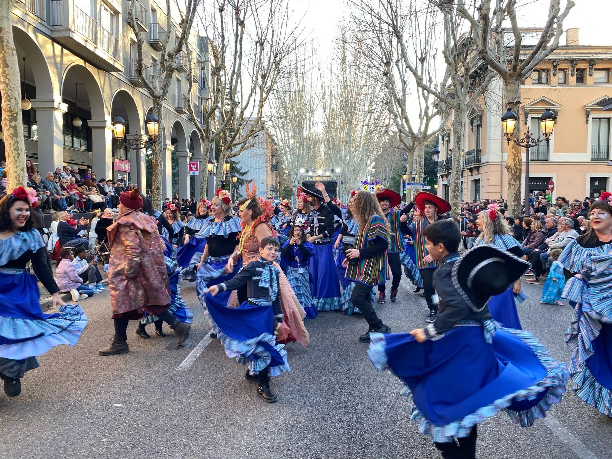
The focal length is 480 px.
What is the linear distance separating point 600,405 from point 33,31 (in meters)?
17.8

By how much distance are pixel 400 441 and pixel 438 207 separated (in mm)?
4060

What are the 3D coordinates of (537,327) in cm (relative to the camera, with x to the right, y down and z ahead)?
(344, 146, 708)

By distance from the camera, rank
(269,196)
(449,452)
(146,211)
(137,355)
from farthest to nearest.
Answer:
1. (269,196)
2. (146,211)
3. (137,355)
4. (449,452)

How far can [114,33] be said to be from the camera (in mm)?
21453

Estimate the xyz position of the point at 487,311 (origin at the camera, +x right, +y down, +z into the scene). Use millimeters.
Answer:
(1101, 494, 2883)

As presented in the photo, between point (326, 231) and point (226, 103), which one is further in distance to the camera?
point (226, 103)

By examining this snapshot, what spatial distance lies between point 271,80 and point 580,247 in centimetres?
2189

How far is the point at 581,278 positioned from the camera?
13.5 feet

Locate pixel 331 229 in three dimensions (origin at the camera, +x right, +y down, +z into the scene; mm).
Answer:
(410, 7, 7727)

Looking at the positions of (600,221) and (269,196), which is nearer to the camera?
(600,221)

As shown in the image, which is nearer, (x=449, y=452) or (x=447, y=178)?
(x=449, y=452)

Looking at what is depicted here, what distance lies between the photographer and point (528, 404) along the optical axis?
284 centimetres

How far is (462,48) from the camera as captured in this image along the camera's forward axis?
20.3m

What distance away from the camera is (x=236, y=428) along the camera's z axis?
12.3ft

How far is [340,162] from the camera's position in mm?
49219

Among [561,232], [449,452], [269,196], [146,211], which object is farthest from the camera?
[269,196]

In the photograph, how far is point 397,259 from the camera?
869 cm

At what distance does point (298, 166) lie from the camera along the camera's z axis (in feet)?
145

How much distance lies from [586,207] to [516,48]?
227 inches

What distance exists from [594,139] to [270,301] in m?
38.9

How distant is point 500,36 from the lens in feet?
51.3

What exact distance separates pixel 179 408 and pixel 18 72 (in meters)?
9.39
